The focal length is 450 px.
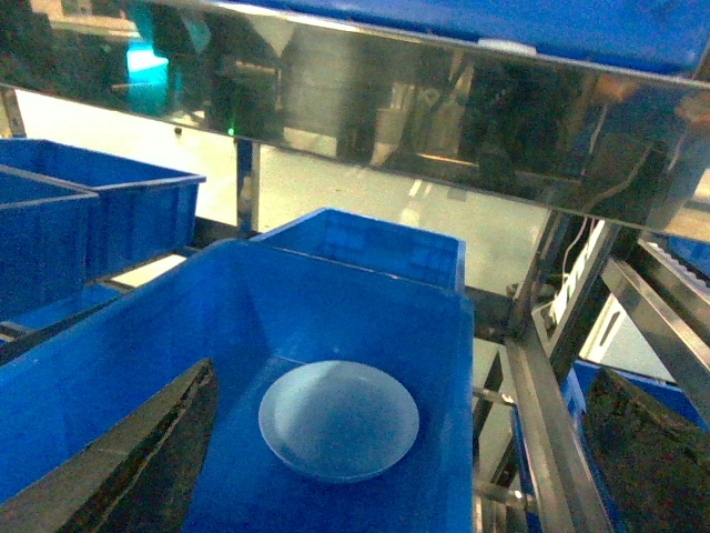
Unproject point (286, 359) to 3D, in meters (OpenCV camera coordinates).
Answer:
(-0.106, 0.119, 0.637)

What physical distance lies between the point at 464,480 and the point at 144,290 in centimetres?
32.8

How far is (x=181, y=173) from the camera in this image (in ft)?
3.504

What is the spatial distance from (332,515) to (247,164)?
768 millimetres

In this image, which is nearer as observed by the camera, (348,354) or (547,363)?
(348,354)

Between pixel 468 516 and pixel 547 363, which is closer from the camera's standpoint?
pixel 468 516

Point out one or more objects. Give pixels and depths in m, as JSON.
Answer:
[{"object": "blue tray", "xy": [322, 509], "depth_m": 0.435}]

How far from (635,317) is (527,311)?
27.6 centimetres

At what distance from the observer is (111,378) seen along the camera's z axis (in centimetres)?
39.9

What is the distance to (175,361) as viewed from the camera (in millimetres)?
511

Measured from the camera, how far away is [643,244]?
0.805 meters

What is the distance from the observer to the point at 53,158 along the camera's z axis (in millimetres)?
1154

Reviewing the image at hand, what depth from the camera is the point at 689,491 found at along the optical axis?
0.236ft

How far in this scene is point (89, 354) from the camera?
36.5cm

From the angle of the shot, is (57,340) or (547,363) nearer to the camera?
(57,340)

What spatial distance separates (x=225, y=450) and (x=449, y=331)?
290 mm

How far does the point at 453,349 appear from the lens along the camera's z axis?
1.476 ft

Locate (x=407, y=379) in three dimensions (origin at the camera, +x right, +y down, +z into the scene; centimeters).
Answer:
(6.3, 13.9, 59.9)
